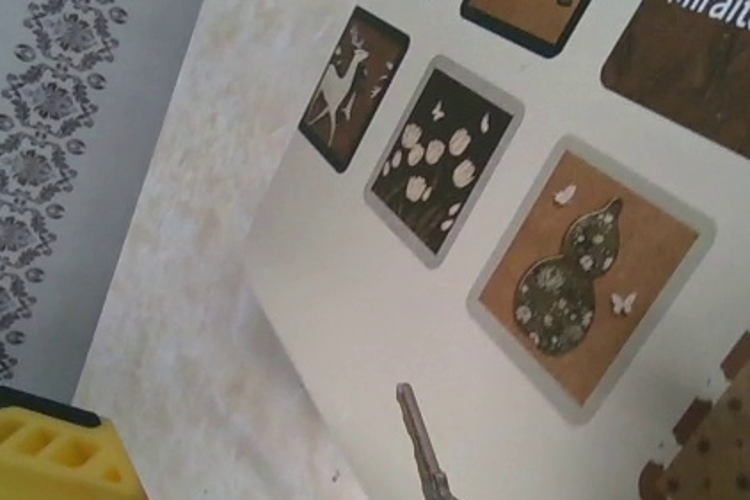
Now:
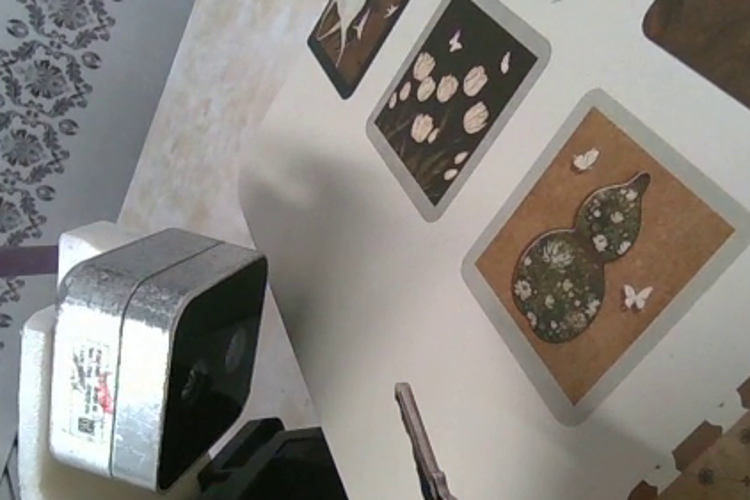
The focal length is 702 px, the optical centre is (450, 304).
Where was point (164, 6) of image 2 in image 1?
[165, 27]
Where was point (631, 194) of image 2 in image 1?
moved
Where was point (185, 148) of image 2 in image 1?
[193, 162]
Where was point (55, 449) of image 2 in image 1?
moved
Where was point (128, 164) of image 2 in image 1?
[134, 181]
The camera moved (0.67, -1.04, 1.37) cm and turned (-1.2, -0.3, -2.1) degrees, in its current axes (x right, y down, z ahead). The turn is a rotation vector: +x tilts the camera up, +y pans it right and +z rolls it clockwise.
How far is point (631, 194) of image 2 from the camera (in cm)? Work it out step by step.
In image 1: it moved, so can't triangulate
Depth by eye ≈ 10.2 cm
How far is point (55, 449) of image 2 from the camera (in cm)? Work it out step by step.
In image 1: it moved, so can't triangulate
Depth by eye ≈ 14.0 cm
